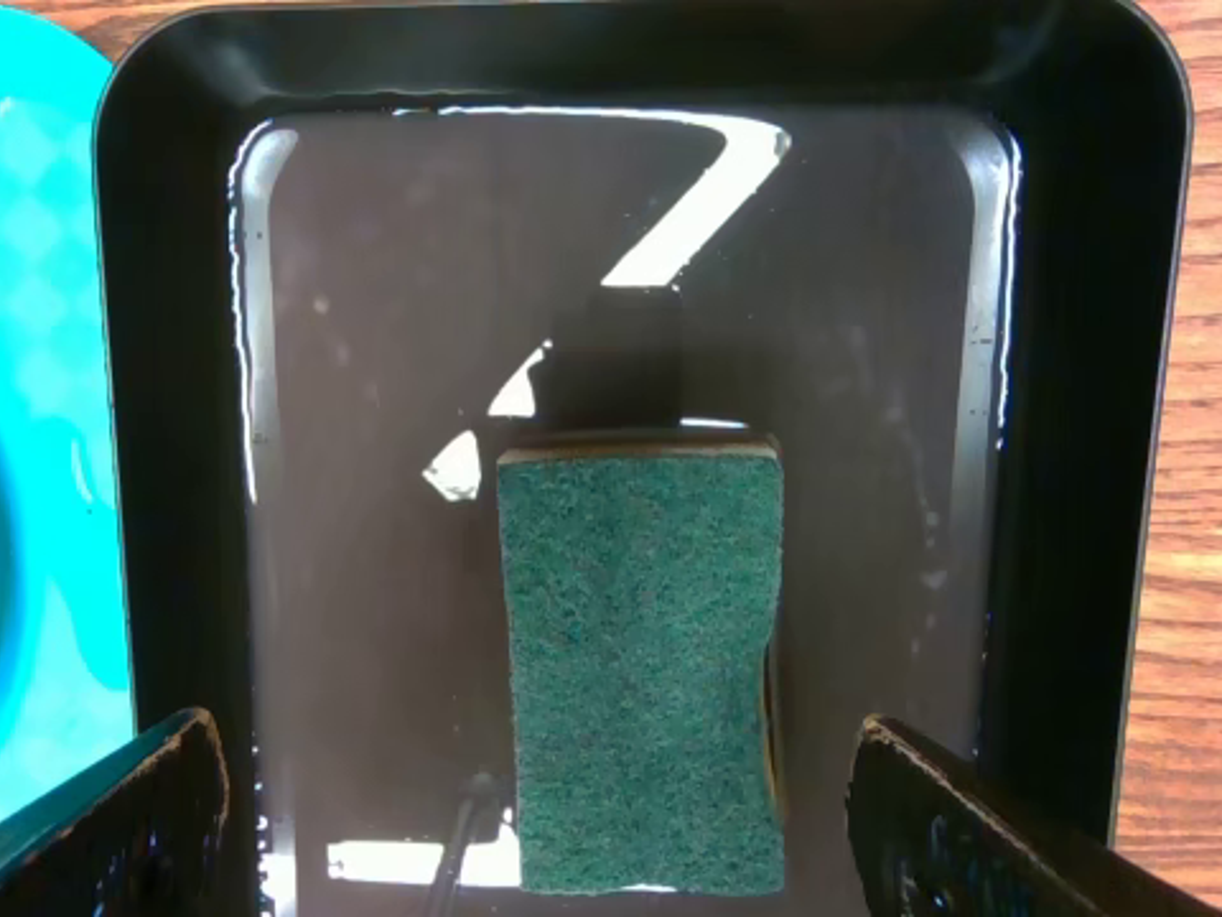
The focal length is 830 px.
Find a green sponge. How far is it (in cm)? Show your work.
Position in the image: (637, 523)
Endpoints: (513, 669), (763, 668)
Span in the image = sqrt((763 - 513)^2 + (669 - 668)^2) = 250 px
Real span ≈ 4.8 cm
Depth = focal length * real span / span in the image = 830 * 4.8 / 250 = 15.9 cm
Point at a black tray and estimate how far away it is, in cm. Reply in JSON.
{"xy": [1057, 72], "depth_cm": 14.8}
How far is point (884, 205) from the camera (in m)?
0.174
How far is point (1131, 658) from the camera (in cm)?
14.5
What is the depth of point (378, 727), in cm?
20.1
